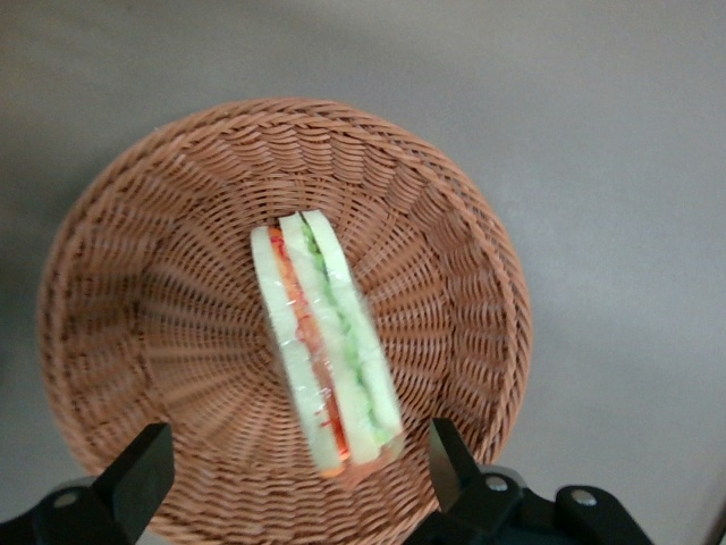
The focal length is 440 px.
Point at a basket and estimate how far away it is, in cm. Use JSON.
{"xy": [136, 296], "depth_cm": 29.2}
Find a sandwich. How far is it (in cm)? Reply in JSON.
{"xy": [326, 340], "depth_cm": 21.9}
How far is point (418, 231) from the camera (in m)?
0.295
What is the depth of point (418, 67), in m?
0.292
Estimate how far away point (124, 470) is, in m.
0.116
